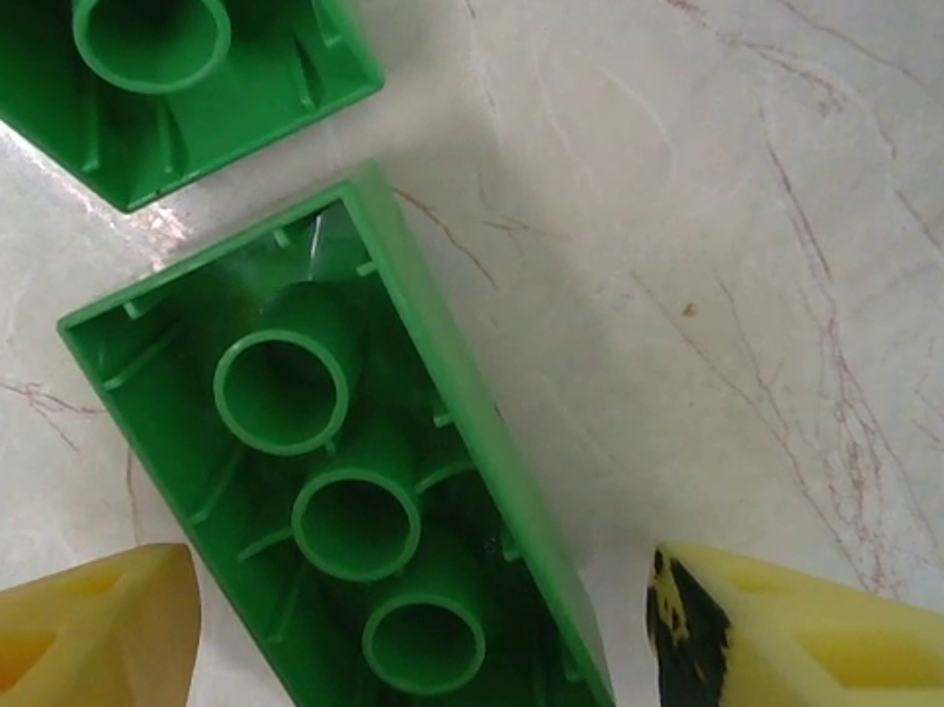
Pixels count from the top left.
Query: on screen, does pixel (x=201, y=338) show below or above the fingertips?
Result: above
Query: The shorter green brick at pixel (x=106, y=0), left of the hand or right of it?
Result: left
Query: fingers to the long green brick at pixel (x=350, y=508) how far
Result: 14 mm
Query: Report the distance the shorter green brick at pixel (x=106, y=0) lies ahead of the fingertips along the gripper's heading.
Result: 6 mm
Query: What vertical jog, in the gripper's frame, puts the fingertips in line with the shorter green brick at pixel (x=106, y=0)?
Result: up 66 mm
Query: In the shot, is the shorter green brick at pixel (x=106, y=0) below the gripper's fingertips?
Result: no
